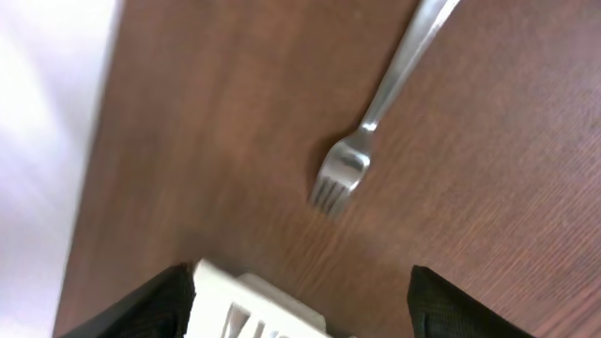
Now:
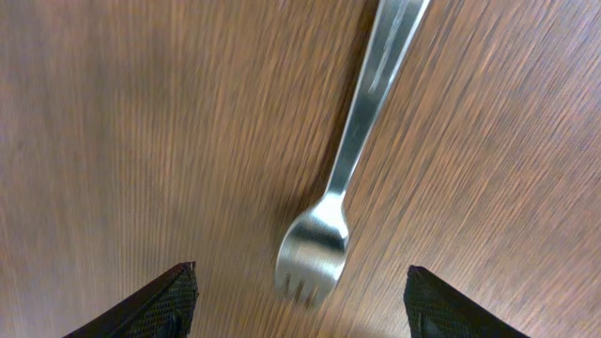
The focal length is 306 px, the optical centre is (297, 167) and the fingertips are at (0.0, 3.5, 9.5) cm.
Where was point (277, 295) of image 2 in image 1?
[310, 204]
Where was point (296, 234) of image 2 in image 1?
[333, 156]
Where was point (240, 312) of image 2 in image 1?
[280, 216]
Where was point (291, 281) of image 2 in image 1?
[322, 191]
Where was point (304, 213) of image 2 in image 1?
[342, 141]
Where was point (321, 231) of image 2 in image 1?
[351, 158]
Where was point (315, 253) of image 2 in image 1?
[343, 172]
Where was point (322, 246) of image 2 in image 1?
[349, 168]
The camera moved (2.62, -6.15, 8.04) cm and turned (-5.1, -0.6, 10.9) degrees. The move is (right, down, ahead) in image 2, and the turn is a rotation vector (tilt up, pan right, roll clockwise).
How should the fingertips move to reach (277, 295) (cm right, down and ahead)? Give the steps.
In image 1: (310, 204)
Lens distortion: small
Without the rotation = (310, 204) rotated by (5.1, 0.6, -10.9) degrees = (317, 173)
Parallax in y = 173 − 295 = -122 px
Pixels from centre = 173 − 167 = 6 px
Depth = (focal length × move down − pixels from centre × move ahead) / parallax = (306 × (-6.15) − 6 × 8.04) / (-122) = (-1881.9 − 48.24) / (-122) = -1930.14 / (-122) = 15.8 cm
Right of the camera = (x − centre x) × depth / focal length = (277 − 297) × 15.8 / 306 = -1.0 cm
Down from the camera = (y − centre y) × depth / focal length = (295 − 167) × 15.8 / 306 = 6.6 cm
Offset = (right, down, depth) − fingertips = (-1.0, 6.6, 15.8) − (0.0, 3.5, 9.5) = (-1.0, 3.1, 6.3) cm
Between the fingers? no
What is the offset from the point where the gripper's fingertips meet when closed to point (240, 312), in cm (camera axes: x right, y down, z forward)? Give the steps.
In image 1: (280, 216)
Lens distortion: small
Without the rotation = (280, 216) rotated by (5.1, 0.6, -10.9) degrees = (290, 191)
Parallax in y = 191 − 312 = -121 px
Pixels from centre = 191 − 167 = 24 px
Depth = (focal length × move down − pixels from centre × move ahead) / parallax = (306 × (-6.15) − 24 × 8.04) / (-121) = (-1881.9 − 192.96) / (-121) = -2074.86 / (-121) = 17.1 cm
Right of the camera = (x − centre x) × depth / focal length = (240 − 297) × 17.1 / 306 = -3.2 cm
Down from the camera = (y − centre y) × depth / focal length = (312 − 167) × 17.1 / 306 = 8.1 cm
Offset = (right, down, depth) − fingertips = (-3.2, 8.1, 17.1) − (0.0, 3.5, 9.5) = (-3.2, 4.6, 7.6) cm
Between the fingers? no
